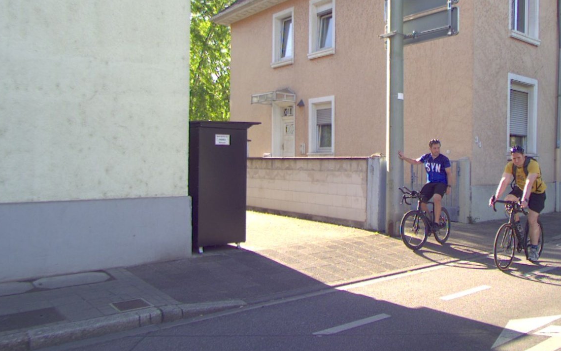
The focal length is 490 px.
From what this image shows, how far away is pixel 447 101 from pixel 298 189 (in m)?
4.48

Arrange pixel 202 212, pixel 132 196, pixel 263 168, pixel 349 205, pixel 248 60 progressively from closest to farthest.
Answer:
1. pixel 132 196
2. pixel 202 212
3. pixel 349 205
4. pixel 263 168
5. pixel 248 60

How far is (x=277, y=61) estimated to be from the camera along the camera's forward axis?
18.2m

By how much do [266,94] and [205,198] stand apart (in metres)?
10.2

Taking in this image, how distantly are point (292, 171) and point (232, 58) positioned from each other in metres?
10.4

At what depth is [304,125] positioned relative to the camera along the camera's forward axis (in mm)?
17109

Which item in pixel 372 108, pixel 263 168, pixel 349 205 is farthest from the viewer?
pixel 372 108

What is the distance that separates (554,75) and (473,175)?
17.1 ft

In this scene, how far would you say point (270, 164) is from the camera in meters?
12.9

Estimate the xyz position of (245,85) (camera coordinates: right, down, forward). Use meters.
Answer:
(-1.45, -3.57, 20.20)

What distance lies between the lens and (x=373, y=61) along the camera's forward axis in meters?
14.4

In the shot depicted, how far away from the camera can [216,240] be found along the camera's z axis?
7.61m

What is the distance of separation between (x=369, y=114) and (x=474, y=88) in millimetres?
3525

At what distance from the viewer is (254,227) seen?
33.2 ft

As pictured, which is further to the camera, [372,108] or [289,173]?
[372,108]

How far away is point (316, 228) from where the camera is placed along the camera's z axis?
981 centimetres

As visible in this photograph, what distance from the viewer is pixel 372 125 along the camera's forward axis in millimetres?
14524

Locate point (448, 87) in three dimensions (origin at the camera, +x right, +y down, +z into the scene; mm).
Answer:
(4362, -2188, 12375)

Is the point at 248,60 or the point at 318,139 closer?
the point at 318,139

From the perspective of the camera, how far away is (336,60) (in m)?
15.7

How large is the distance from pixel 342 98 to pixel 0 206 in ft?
37.2

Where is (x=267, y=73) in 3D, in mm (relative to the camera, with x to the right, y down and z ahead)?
(-488, -3790, 18907)
